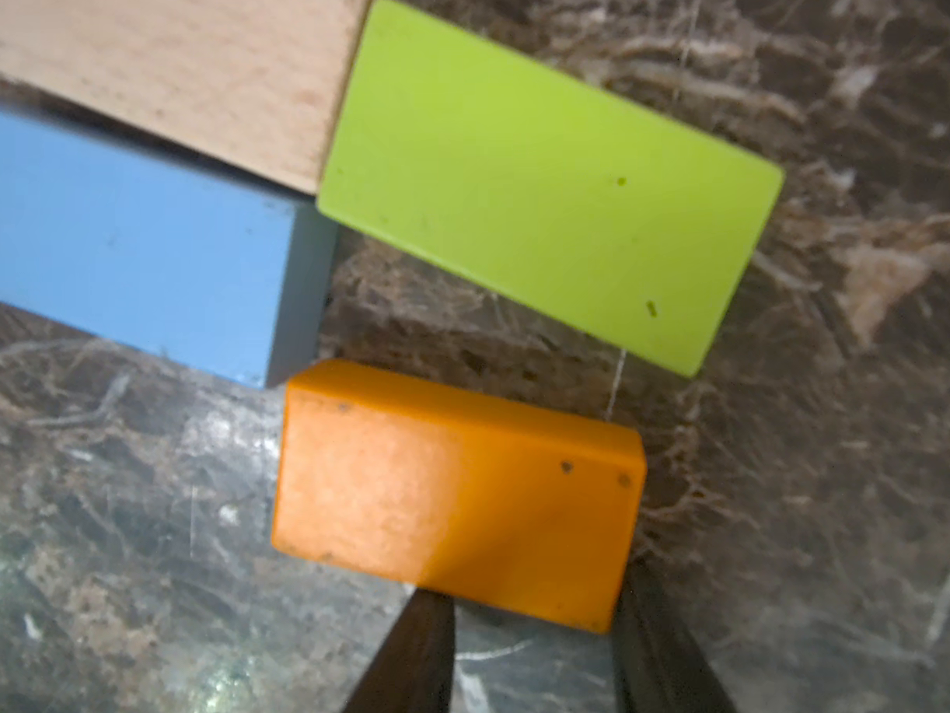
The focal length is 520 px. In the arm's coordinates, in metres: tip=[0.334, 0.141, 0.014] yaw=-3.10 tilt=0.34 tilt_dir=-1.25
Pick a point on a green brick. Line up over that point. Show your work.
Green brick: pixel (494, 166)
Where the gripper would land: (538, 595)
Offset right in the picture ≈ -0.005 m
Offset up in the picture ≈ 0.069 m
Picture right, in the arm's axes = (cos(yaw), sin(yaw)) = (cos(-3.10), sin(-3.10)) = (-0.999, -0.042)
Picture up, in the arm's axes = (-sin(yaw), cos(yaw)) = (0.042, -0.999)
Move = offset right * picture right + offset up * picture up = -0.005 * (-0.999, -0.042) + 0.069 * (0.042, -0.999) = (0.008, -0.069) m
New position = tip + move = (0.334, 0.141) + (0.008, -0.069) = (0.342, 0.072) m
Distance to move = sqrt(0.008^2 + (-0.069)^2) = 0.069 m
Already lined up (within 0.02 m)? 0.069 >= 0.02, so no
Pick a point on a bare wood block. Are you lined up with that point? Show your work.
Bare wood block: pixel (151, 14)
Where the gripper would land: (538, 595)
Offset right in the picture ≈ -0.055 m
Offset up in the picture ≈ 0.090 m
Picture right, in the arm's axes = (cos(yaw), sin(yaw)) = (cos(-3.10), sin(-3.10)) = (-0.999, -0.042)
Picture up, in the arm's axes = (-sin(yaw), cos(yaw)) = (0.042, -0.999)
Move = offset right * picture right + offset up * picture up = -0.055 * (-0.999, -0.042) + 0.090 * (0.042, -0.999) = (0.059, -0.088) m
New position = tip + move = (0.334, 0.141) + (0.059, -0.088) = (0.393, 0.053) m
Distance to move = sqrt(0.059^2 + (-0.088)^2) = 0.106 m
Lined up (within 0.02 m)? 0.106 >= 0.02, so no
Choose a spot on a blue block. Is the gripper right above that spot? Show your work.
Blue block: pixel (146, 247)
Where the gripper would land: (538, 595)
Offset right in the picture ≈ -0.060 m
Offset up in the picture ≈ 0.059 m
Picture right, in the arm's axes = (cos(yaw), sin(yaw)) = (cos(-3.10), sin(-3.10)) = (-0.999, -0.042)
Picture up, in the arm's axes = (-sin(yaw), cos(yaw)) = (0.042, -0.999)
Move = offset right * picture right + offset up * picture up = -0.060 * (-0.999, -0.042) + 0.059 * (0.042, -0.999) = (0.062, -0.056) m
New position = tip + move = (0.334, 0.141) + (0.062, -0.056) = (0.396, 0.085) m
Distance to move = sqrt(0.062^2 + (-0.056)^2) = 0.084 m
Lined up (within 0.02 m)? 0.084 >= 0.02, so no
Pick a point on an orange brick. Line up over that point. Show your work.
Orange brick: pixel (462, 493)
Where the gripper would land: (538, 595)
Offset right in the picture ≈ -0.011 m
Offset up in the picture ≈ 0.023 m
Picture right, in the arm's axes = (cos(yaw), sin(yaw)) = (cos(-3.10), sin(-3.10)) = (-0.999, -0.042)
Picture up, in the arm's axes = (-sin(yaw), cos(yaw)) = (0.042, -0.999)
Move = offset right * picture right + offset up * picture up = -0.011 * (-0.999, -0.042) + 0.023 * (0.042, -0.999) = (0.012, -0.023) m
New position = tip + move = (0.334, 0.141) + (0.012, -0.023) = (0.346, 0.118) m
Distance to move = sqrt(0.012^2 + (-0.023)^2) = 0.026 m
Already lined up (within 0.02 m)? 0.026 >= 0.02, so no
